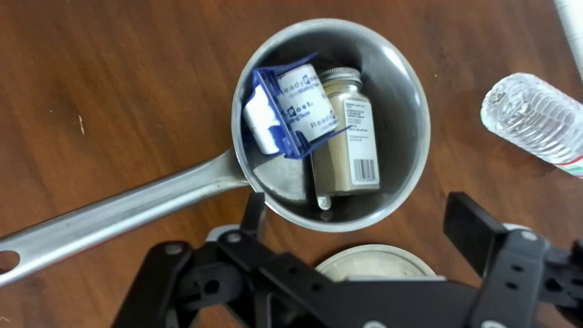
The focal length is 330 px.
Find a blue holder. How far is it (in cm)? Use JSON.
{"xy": [288, 138], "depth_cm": 22.3}
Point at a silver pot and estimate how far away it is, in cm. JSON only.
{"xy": [403, 119], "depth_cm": 27.5}
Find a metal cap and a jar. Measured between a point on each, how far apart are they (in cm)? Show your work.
Metal cap: pixel (341, 75), depth ≈ 27.7 cm
Jar: pixel (353, 137), depth ≈ 27.0 cm
Difference in the image plane ≈ 5.3 cm
Depth difference = 27.7 - 27.0 = 0.7 cm
Total distance = sqrt(difference in the image plane^2 + depth difference^2) = sqrt(5.3^2 + 0.7^2) = 5.3 cm
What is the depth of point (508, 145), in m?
0.387
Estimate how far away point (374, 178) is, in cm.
27.5
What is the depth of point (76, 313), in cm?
26.1
